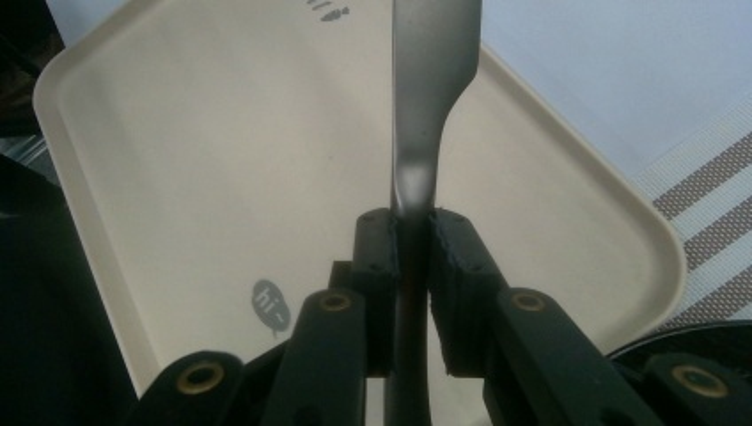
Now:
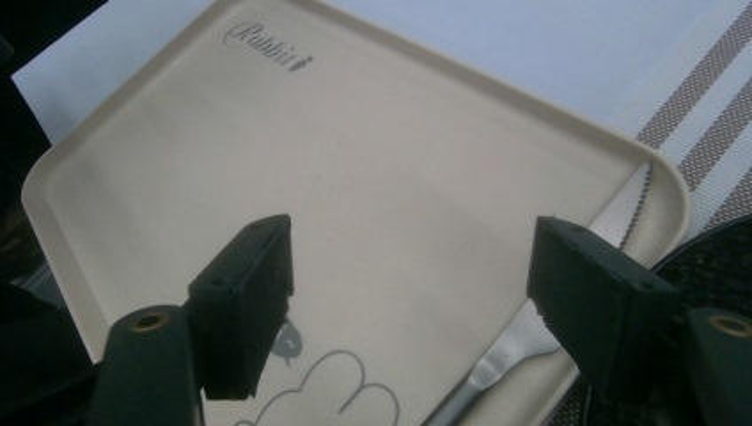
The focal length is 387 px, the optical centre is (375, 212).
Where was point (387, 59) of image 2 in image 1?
hidden
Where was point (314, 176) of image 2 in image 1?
[327, 154]
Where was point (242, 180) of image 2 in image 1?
[254, 138]
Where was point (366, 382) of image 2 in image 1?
hidden
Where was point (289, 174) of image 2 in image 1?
[303, 145]
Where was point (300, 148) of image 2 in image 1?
[318, 118]
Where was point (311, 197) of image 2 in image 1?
[320, 176]
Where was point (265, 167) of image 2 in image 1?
[279, 130]
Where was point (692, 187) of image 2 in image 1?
[693, 265]
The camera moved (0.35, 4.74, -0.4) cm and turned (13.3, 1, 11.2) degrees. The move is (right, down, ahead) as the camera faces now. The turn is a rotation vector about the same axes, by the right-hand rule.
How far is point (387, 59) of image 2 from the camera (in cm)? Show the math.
Same point in image 1: hidden, so can't triangulate
Estimated depth: about 25.9 cm
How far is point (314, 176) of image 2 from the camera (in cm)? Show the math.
Same point in image 1: (327, 154)
Lens distortion: small
With the camera's turn undone = (327, 154) rotated by (-13.3, -1, -11.2) degrees = (319, 255)
Shift in y = 255 - 176 = 79 px
Pixels from centre = 255 - 212 = 43 px
Depth = (focal length * move down - pixels from centre * move ahead) / shift = (387 * 4.74 - 43 * (-0.4)) / 79 = (1834.38 - (-17.2)) / 79 = 1851.58 / 79 = 23.4 cm
